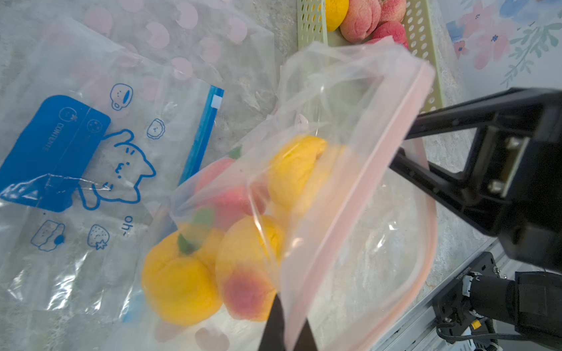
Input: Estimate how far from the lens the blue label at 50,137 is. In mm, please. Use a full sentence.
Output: The blue label at 50,137 has a depth from the camera of 195 millimeters.
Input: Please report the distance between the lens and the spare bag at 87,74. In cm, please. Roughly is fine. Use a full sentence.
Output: From where the picture was taken, the spare bag at 87,74 is about 22 centimeters away.
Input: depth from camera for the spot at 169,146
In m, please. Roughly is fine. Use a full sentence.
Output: The camera sees the spot at 169,146 at a depth of 0.24 meters.
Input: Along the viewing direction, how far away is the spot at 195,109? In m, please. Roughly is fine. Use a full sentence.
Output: The distance from the camera to the spot at 195,109 is 0.26 meters.
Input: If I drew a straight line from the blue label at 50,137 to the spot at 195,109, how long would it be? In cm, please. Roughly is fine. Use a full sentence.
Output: The estimated distance from the spot at 195,109 to the blue label at 50,137 is 12 centimeters.
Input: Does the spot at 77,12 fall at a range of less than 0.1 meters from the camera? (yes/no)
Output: no
